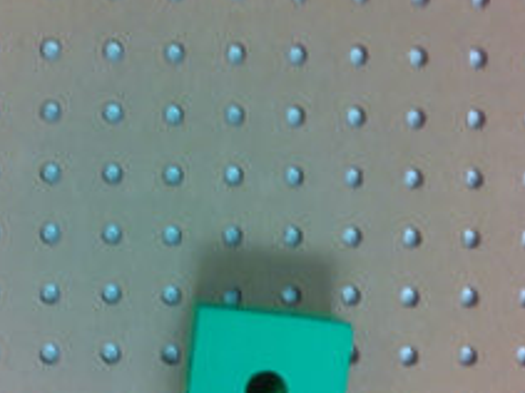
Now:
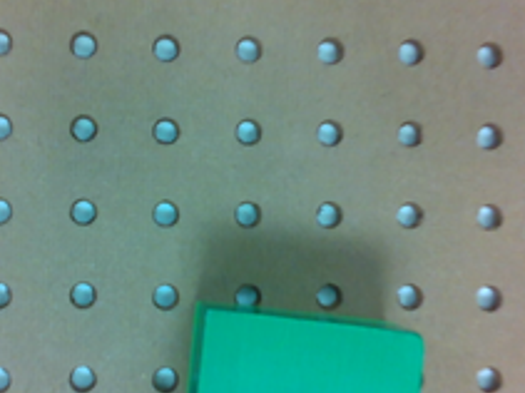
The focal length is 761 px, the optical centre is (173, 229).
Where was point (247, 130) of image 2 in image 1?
[233, 174]
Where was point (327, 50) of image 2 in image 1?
[293, 115]
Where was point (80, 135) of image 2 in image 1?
[110, 178]
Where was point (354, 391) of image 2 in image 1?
[302, 367]
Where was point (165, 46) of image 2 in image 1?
[173, 112]
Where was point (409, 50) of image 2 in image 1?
[355, 115]
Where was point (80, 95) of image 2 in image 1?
[110, 149]
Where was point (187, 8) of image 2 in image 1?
[189, 84]
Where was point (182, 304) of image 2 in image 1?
[184, 301]
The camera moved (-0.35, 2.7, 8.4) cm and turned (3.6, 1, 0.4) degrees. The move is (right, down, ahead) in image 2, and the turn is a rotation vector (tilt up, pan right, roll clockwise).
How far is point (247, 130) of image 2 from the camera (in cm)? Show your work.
Match in image 1: (233, 174)
Lens distortion: small
With the camera's turn undone = (233, 174) rotated by (-3.6, -1, -0.4) degrees = (219, 222)
Disparity in y = 222 - 130 = 92 px
Pixels from centre = 222 - 229 = -7 px
Depth = (focal length * move down - pixels from centre * move ahead) / disparity = (761 * 2.7 - (-7) * 8.4) / 92 = (2054.7 - (-58.8)) / 92 = 2113.5 / 92 = 23.0 cm
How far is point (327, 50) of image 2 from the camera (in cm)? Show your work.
Match in image 1: (293, 115)
Lens distortion: small
With the camera's turn undone = (293, 115) rotated by (-3.6, -1, -0.4) degrees = (278, 163)
Disparity in y = 163 - 50 = 113 px
Pixels from centre = 163 - 229 = -66 px
Depth = (focal length * move down - pixels from centre * move ahead) / disparity = (761 * 2.7 - (-66) * 8.4) / 113 = (2054.7 - (-554.4)) / 113 = 2609.1 / 113 = 23.1 cm
